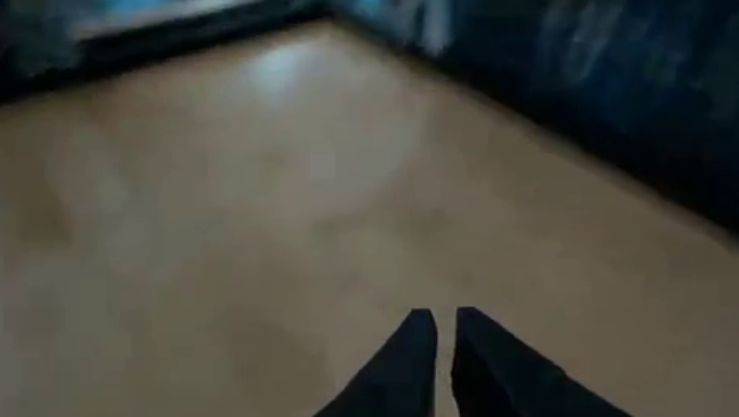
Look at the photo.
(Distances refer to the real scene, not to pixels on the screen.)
[INFO] Distance (the spot at pixel (216, 91), the spot at pixel (154, 19)): 18.5 cm
[INFO] line length the spot at pixel (222, 142) to the spot at pixel (548, 401): 41.5 cm
[INFO] Euclidean the spot at pixel (418, 333)–the spot at pixel (602, 313): 24.2 cm
[INFO] range to the spot at pixel (154, 19): 62.5 cm
